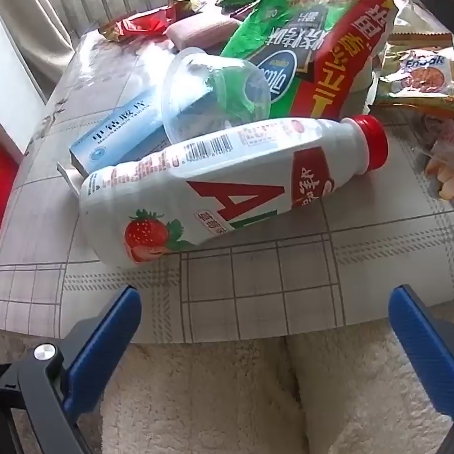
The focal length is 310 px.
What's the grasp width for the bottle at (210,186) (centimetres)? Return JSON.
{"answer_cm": 5.7}

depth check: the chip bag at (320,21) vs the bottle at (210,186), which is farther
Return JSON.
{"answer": "chip bag"}

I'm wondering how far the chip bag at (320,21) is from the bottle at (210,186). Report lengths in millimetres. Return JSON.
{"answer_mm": 177}

